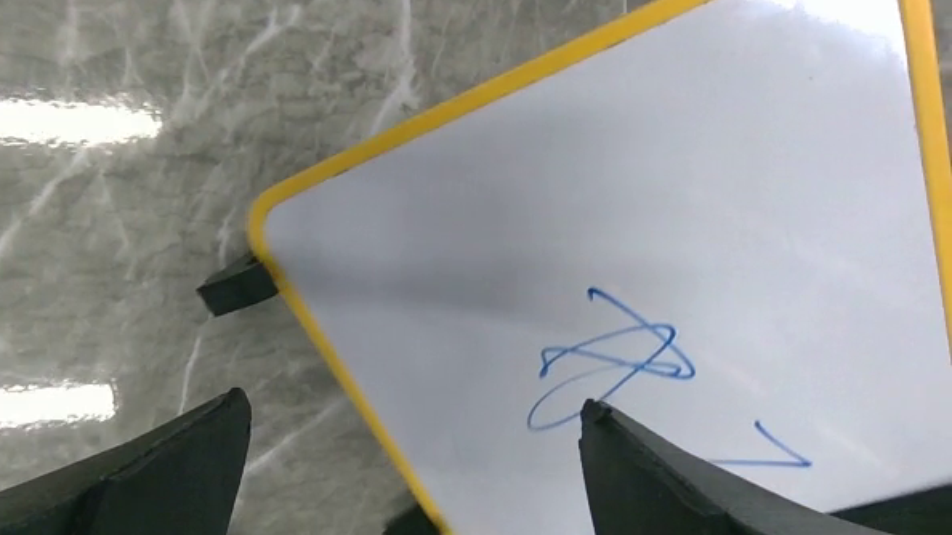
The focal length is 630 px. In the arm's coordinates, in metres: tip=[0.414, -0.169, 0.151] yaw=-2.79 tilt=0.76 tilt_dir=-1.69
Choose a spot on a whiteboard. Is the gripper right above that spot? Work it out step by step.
Whiteboard: at (680, 233)
Spot straight below the gripper: (312, 323)
Offset right in the image ≈ 0.108 m
Offset up in the image ≈ 0.039 m
Image right, in the arm's axes = (cos(yaw), sin(yaw)) = (cos(-2.79), sin(-2.79)) = (-0.939, -0.344)
Image up, in the arm's axes = (-sin(yaw), cos(yaw)) = (0.344, -0.939)
Move = offset right * image right + offset up * image up = 0.108 * (-0.939, -0.344) + 0.039 * (0.344, -0.939) = (-0.088, -0.074) m
Target = tip + move = (0.414, -0.169) + (-0.088, -0.074) = (0.326, -0.243) m
Length of the move = sqrt((-0.088)^2 + (-0.074)^2) = 0.115 m
Lined up (within 0.02 m)? 0.115 >= 0.02, so no
